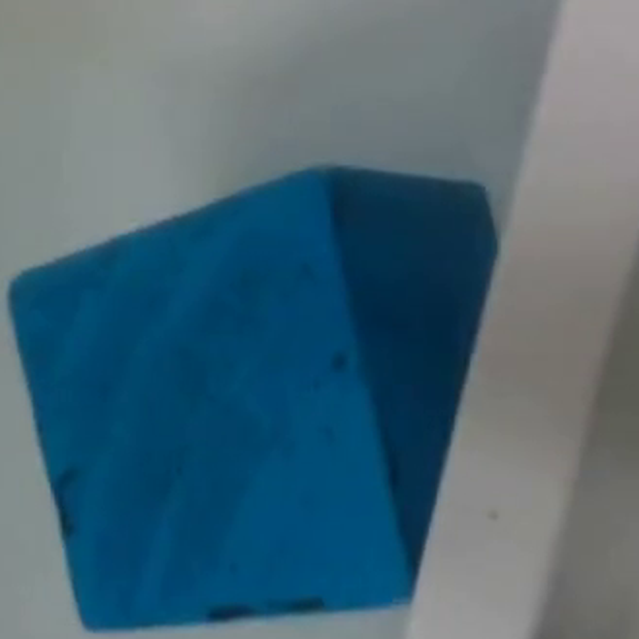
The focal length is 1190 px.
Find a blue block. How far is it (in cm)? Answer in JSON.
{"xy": [241, 408], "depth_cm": 14.2}
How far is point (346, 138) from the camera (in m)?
0.19
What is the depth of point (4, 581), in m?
0.25
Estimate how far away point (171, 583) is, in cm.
15.2
